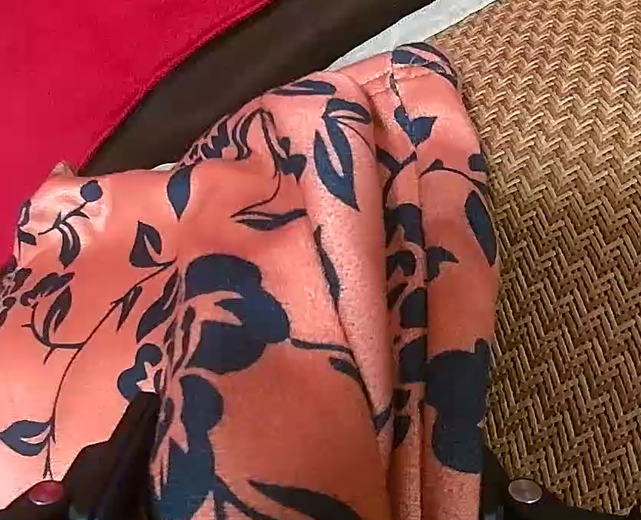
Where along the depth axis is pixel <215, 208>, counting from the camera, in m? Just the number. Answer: 0.113
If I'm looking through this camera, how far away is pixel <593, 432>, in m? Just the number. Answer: 0.089
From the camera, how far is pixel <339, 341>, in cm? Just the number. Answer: 8.2
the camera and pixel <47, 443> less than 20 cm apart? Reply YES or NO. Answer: YES
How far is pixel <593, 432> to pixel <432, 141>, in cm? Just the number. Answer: 8.2
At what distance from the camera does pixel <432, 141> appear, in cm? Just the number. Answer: 11.9
